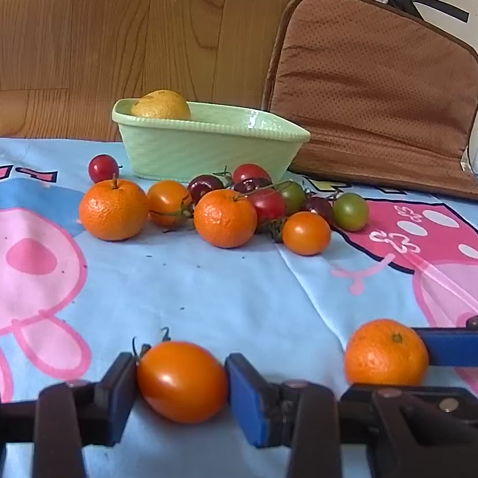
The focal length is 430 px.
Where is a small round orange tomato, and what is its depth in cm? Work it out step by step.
Location: (180, 379)
Endpoints: (153, 347), (212, 417)
Apparent span = √((212 − 153)² + (417 − 347)²) = 92 px
True span ≈ 3.2 cm
Depth = focal length × true span / apparent span = 430 × 3.2 / 92 = 15.0 cm
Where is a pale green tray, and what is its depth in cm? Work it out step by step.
Location: (219, 138)
Endpoints: (121, 138), (298, 149)
Apparent span = √((298 − 121)² + (149 − 138)²) = 177 px
True span ≈ 15.1 cm
Depth = focal length × true span / apparent span = 430 × 15.1 / 177 = 36.7 cm
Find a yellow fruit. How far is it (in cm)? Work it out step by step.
Location: (161, 104)
Endpoints: (135, 102), (188, 105)
Apparent span = √((188 − 135)² + (105 − 102)²) = 53 px
True span ≈ 5.4 cm
Depth = focal length × true span / apparent span = 430 × 5.4 / 53 = 43.8 cm
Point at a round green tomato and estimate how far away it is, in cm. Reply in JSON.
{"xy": [350, 210], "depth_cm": 30.3}
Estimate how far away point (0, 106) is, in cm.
46.8
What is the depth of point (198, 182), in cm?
31.0
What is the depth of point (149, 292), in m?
0.219
